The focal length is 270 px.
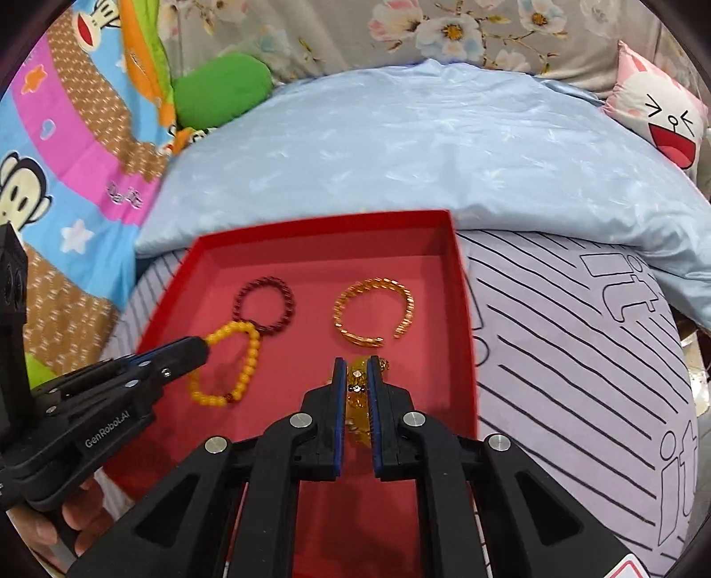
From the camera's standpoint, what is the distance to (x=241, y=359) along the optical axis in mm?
204

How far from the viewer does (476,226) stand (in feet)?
0.741

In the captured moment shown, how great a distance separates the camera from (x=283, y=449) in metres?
0.065

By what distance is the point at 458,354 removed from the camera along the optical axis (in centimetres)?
15.7

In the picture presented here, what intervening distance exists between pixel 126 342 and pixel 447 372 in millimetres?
346

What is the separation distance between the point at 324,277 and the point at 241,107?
2.552 feet

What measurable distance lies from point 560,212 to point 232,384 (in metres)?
0.324

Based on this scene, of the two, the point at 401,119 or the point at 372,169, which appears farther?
the point at 401,119

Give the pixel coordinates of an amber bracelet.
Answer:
(357, 400)

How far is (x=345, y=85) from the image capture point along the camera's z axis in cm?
60.8

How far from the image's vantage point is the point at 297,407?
173mm

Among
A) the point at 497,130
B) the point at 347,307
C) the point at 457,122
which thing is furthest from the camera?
the point at 457,122

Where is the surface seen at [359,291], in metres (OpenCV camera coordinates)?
(0.002, -0.007, 0.220)

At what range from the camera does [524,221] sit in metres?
0.209

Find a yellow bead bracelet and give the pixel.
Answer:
(242, 356)

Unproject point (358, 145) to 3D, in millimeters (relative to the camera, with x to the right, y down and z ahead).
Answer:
(2, -200, 319)

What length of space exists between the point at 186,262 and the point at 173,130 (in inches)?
22.94

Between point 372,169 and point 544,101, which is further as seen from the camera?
point 544,101

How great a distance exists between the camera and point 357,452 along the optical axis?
0.147 metres
